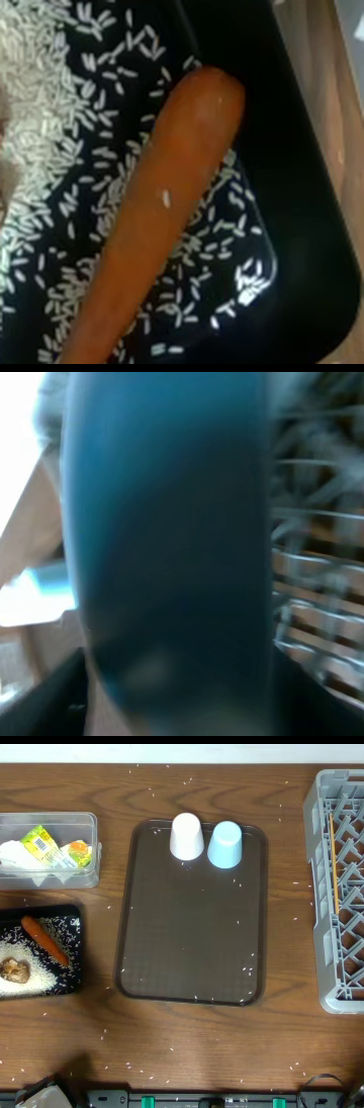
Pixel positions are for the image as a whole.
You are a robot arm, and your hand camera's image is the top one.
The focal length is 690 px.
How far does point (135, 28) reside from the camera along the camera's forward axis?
0.267 m

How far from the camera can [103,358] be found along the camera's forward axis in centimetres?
27.0

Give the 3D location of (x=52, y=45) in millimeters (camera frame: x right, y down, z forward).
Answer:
(-48, -50, 250)

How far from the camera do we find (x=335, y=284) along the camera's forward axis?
30.4 centimetres

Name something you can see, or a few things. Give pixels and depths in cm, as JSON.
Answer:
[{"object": "carrot", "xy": [147, 218], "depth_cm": 25.9}]

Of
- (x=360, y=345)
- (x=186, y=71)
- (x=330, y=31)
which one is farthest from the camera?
(x=360, y=345)

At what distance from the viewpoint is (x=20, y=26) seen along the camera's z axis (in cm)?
24.2

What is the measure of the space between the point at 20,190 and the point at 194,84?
0.075 meters

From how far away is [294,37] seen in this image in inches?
12.16

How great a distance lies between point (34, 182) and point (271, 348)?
0.422 feet

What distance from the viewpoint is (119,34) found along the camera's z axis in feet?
0.866

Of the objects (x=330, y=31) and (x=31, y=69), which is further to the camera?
(x=330, y=31)

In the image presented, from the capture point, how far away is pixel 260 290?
324 mm

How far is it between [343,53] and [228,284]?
11.2 cm

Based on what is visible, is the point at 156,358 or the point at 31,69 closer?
the point at 31,69

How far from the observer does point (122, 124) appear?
27.2cm

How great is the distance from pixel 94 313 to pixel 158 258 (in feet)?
0.106

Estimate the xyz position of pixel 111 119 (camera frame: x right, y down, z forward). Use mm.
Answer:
(-28, -24, 269)
